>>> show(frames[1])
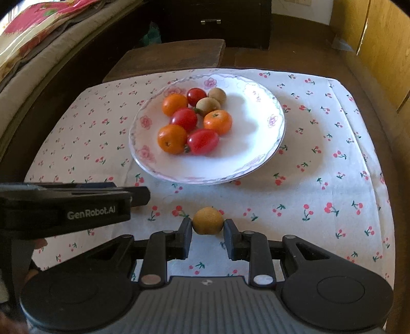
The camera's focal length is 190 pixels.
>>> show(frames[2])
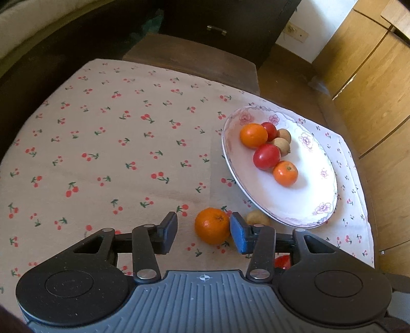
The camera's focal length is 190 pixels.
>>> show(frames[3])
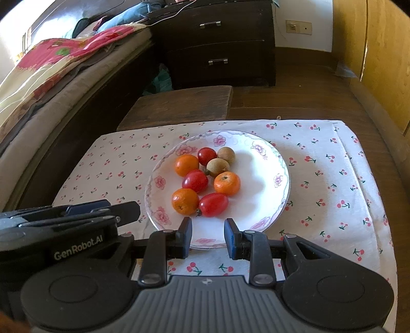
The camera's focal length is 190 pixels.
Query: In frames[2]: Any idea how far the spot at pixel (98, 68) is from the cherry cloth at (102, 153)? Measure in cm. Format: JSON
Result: {"result_cm": 19.3}
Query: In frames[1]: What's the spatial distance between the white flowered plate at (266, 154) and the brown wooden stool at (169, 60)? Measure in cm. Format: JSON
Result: {"result_cm": 32.9}
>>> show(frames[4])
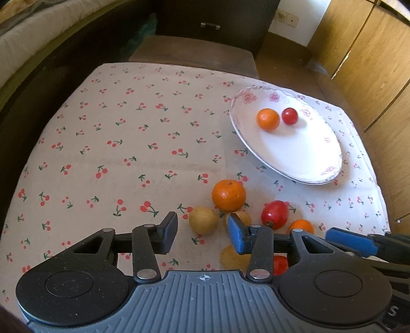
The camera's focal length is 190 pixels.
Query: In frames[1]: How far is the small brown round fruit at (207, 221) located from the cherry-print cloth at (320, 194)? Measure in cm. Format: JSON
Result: {"result_cm": 13.0}
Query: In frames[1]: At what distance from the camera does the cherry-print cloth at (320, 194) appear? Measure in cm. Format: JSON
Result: {"result_cm": 18.2}
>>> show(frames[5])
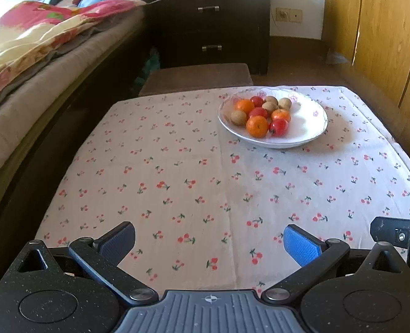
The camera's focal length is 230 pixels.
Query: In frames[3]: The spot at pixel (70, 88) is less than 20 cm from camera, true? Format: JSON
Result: {"result": false}
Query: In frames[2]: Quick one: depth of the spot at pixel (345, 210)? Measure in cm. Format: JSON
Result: {"result_cm": 26.2}
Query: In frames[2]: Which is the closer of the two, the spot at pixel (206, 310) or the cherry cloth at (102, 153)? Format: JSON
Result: {"result": "spot at pixel (206, 310)"}
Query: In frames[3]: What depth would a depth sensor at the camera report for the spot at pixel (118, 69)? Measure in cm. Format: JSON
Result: {"result_cm": 55.9}
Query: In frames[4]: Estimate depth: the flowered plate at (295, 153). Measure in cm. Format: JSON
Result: {"result_cm": 25.9}
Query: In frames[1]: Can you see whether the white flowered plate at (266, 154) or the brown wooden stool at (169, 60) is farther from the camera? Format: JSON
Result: {"result": "brown wooden stool"}
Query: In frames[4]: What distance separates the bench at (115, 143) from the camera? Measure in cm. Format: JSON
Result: {"result_cm": 21.5}
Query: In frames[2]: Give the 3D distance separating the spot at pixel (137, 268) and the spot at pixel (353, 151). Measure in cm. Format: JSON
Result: {"result_cm": 97.5}
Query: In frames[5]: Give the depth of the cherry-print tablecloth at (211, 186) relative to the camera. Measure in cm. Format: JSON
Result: {"result_cm": 30.5}
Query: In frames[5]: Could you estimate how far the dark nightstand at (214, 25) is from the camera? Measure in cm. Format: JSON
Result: {"result_cm": 92.4}
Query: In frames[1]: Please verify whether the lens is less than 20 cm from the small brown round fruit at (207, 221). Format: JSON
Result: {"result": true}
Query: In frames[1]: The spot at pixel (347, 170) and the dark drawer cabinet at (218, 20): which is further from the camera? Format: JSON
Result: {"result": "dark drawer cabinet at (218, 20)"}
